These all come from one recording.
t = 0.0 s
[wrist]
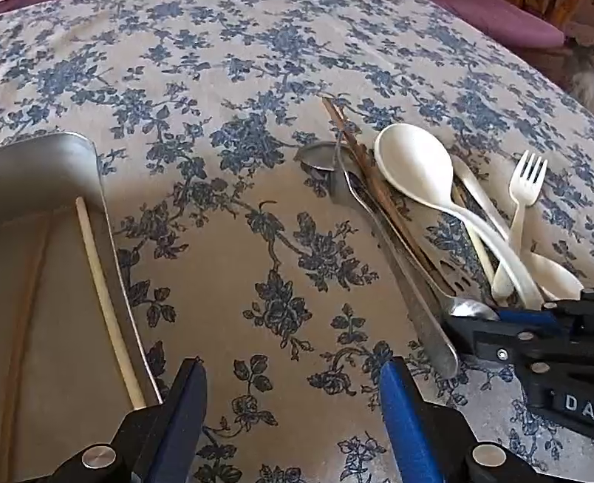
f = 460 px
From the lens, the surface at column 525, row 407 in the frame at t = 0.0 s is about 0.197 m away.
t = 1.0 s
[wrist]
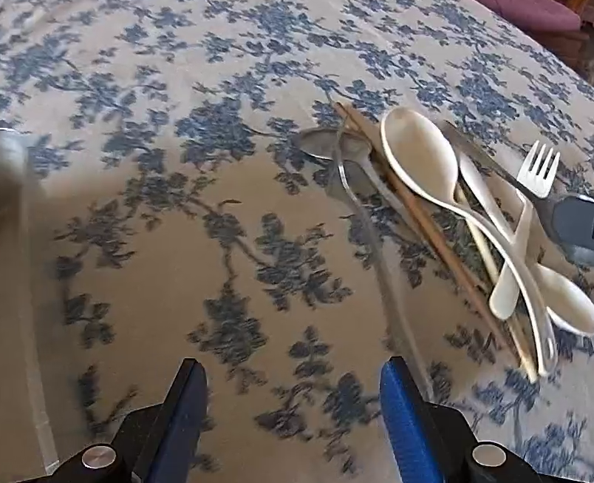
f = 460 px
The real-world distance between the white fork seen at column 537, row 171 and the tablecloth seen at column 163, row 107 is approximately 0.257 m.
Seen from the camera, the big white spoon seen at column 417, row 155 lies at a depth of 0.263 m.
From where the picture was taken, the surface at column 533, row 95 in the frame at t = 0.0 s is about 0.453 m away.
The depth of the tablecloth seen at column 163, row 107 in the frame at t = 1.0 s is 0.289 m.
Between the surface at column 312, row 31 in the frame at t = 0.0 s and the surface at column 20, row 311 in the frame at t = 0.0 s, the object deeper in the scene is the surface at column 312, row 31 in the frame at t = 0.0 s.
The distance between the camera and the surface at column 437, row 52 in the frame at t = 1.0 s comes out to 0.394 m.
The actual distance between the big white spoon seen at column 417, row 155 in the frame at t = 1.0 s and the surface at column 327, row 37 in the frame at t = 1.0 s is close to 0.180 m.
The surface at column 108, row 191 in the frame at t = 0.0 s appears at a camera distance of 0.267 m.
